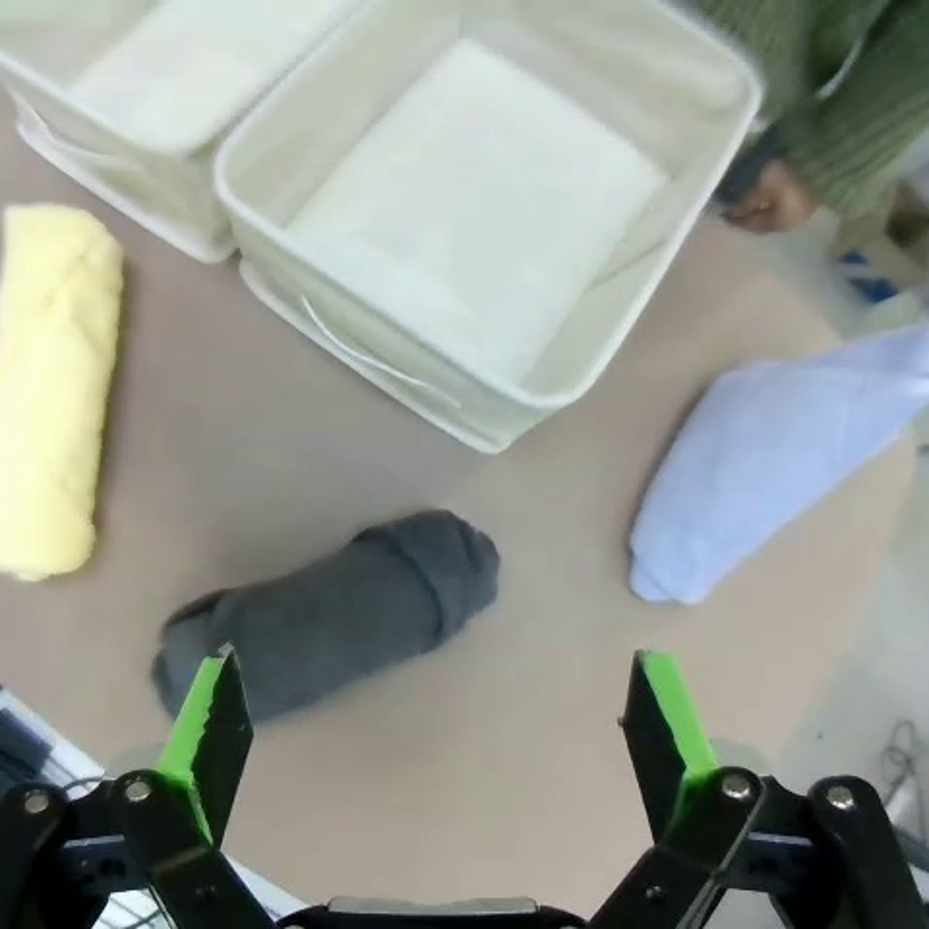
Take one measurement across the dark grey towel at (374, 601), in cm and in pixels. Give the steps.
Actual size ≈ 20.5 cm
Edge pixels: (160, 690), (494, 552)
Size in pixels = √((494 - 160)² + (690 - 552)²) = 361 px
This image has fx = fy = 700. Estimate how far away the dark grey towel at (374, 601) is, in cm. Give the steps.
Distance from the camera = focal length × actual size / size in pixels = 700 × 20.5 / 361 = 39.8 cm
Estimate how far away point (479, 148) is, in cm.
47.7
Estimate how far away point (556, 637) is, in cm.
46.4
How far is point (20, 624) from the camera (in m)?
0.412
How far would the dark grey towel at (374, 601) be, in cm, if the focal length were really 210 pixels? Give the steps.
Distance from the camera = focal length × actual size / size in pixels = 210 × 20.5 / 361 = 11.9 cm
